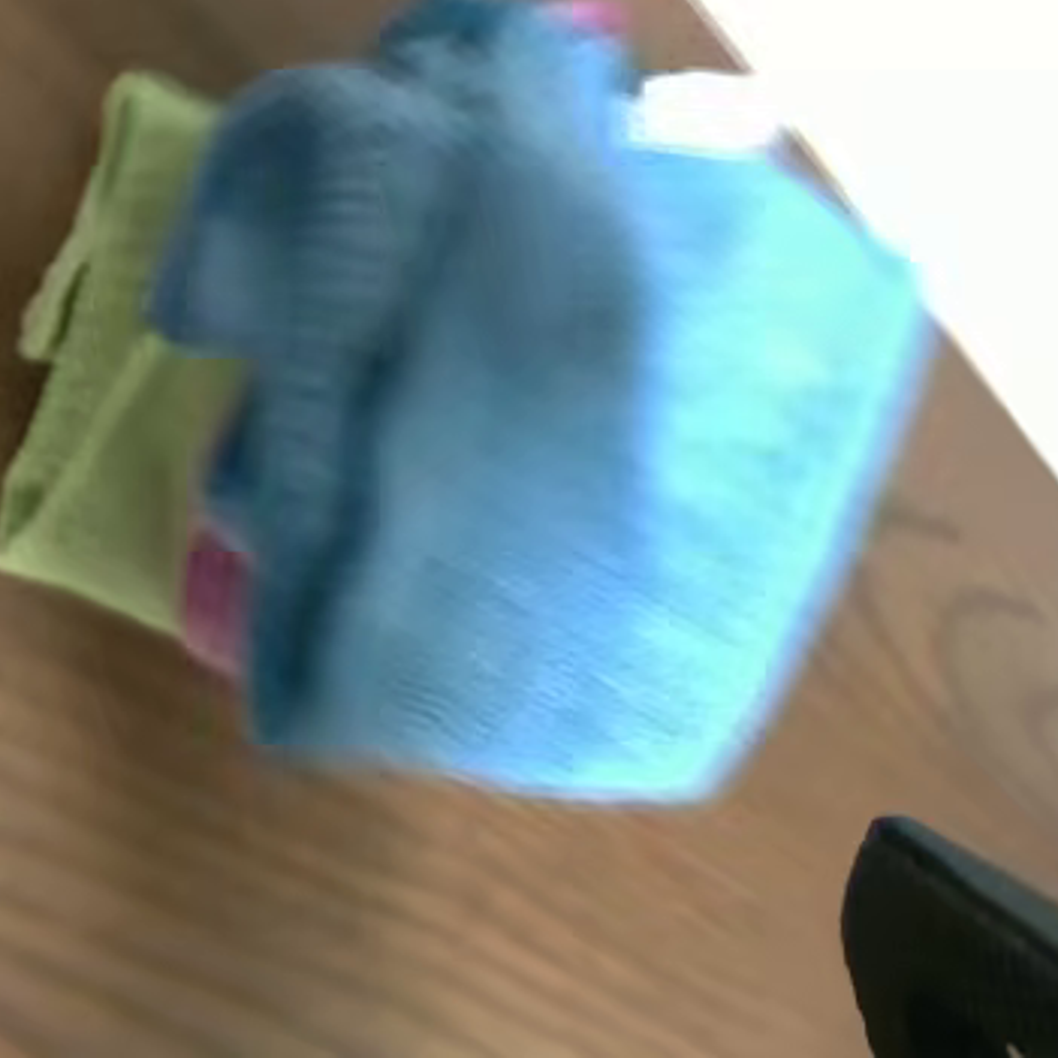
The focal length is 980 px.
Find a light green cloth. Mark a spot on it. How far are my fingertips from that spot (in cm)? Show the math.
Where the fingertips would meet: at (377, 863), depth ≈ 9.5 cm
Light green cloth: at (134, 405), depth ≈ 19.4 cm
Ahead = object depth - fingertip depth = 19.4 - 9.5 = 9.9 cm
Right of the fingertips ≈ -4.9 cm
Down from the fingertips ≈ -5.6 cm
Straight-line distance = sqrt(ahead^2 + right^2 + down^2) = sqrt(9.9^2 + (-4.9)^2 + (-5.6)^2) = 12.4 cm
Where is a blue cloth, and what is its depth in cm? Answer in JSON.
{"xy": [625, 556], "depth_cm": 13.5}
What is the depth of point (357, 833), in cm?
25.9
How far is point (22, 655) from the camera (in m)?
0.207
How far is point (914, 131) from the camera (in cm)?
35.6
